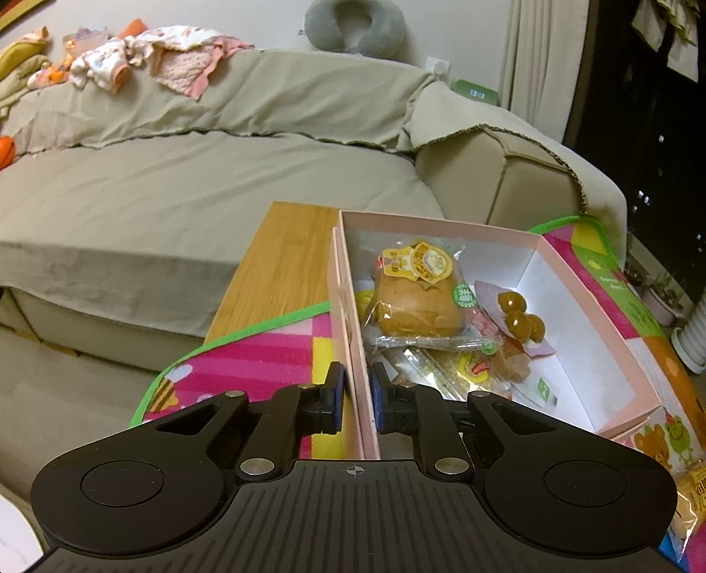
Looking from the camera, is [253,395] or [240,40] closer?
[253,395]

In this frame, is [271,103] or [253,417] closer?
[253,417]

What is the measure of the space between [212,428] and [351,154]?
783mm

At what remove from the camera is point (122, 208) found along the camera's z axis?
46.8 centimetres

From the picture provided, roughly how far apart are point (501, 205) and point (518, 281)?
0.162 metres

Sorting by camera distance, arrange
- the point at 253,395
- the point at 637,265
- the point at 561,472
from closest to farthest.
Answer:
1. the point at 561,472
2. the point at 253,395
3. the point at 637,265

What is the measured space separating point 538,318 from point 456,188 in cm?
35.3

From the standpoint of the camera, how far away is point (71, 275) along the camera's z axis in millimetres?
439

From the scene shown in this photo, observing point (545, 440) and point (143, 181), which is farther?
point (143, 181)

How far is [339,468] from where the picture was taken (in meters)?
0.060

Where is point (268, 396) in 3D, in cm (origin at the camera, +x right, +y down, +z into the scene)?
(-5.0, 6.0, 17.9)

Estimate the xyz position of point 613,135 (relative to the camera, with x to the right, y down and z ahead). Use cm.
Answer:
(70.2, -42.4, 61.4)

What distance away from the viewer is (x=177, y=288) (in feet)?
1.497

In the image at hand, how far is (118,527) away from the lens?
34 mm

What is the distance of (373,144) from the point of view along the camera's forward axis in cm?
85.5

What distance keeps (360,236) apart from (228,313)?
0.115 meters

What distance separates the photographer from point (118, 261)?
42.6 cm

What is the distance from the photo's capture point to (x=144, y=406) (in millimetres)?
161

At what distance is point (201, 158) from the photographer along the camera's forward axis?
0.629 m

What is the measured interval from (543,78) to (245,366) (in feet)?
2.885

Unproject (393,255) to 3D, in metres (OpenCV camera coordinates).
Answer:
(0.024, -0.022, 0.200)

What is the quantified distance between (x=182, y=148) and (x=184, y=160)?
104 millimetres

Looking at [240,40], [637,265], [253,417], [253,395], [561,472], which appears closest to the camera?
[561,472]
